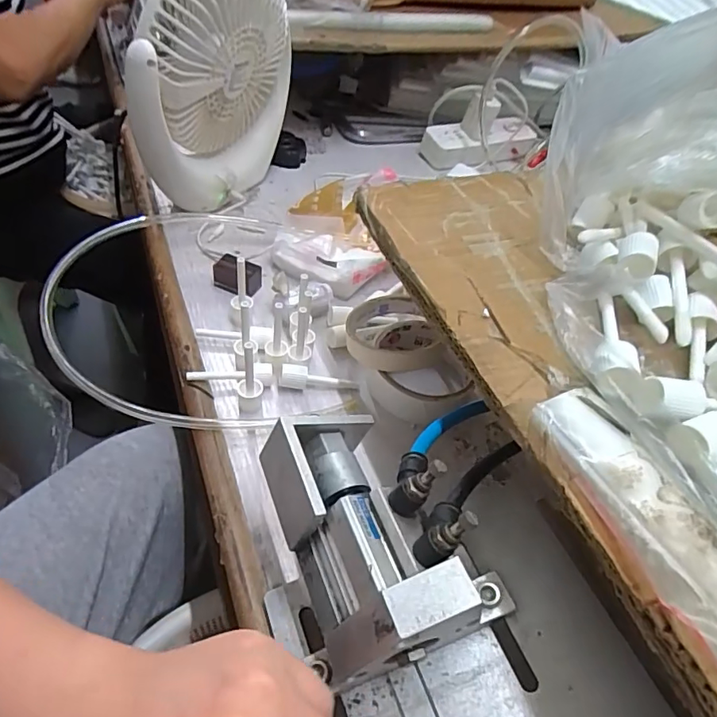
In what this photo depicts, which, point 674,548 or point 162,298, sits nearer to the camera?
point 674,548

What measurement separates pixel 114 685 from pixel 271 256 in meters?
0.394

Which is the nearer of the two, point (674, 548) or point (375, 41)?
point (674, 548)

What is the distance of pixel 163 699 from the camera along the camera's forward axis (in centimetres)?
16.4

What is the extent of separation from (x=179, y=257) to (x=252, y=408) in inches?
8.14

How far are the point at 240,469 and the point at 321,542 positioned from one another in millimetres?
122

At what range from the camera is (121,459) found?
406 millimetres

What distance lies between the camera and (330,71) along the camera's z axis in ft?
2.582

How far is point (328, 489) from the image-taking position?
0.873ft

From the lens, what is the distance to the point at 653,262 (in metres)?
0.278

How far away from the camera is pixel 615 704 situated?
0.227 m

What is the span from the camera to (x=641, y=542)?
0.595 ft

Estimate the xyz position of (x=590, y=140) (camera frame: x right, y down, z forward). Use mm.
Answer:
(137, -129, 326)

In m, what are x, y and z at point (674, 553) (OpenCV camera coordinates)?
(0.107, 0.067, 0.177)

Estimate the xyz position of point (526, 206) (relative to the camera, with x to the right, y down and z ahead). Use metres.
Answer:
(0.116, -0.104, 0.375)

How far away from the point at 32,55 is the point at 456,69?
0.550 meters

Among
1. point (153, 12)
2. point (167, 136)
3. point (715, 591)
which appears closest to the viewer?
point (715, 591)

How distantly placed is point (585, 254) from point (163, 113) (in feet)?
1.222

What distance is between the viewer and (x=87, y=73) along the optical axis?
2.265 m

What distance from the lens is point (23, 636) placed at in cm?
19.6

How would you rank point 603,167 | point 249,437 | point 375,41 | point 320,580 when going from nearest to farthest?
1. point 320,580
2. point 603,167
3. point 249,437
4. point 375,41

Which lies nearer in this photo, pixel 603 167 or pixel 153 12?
pixel 603 167

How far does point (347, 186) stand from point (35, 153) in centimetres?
58.5
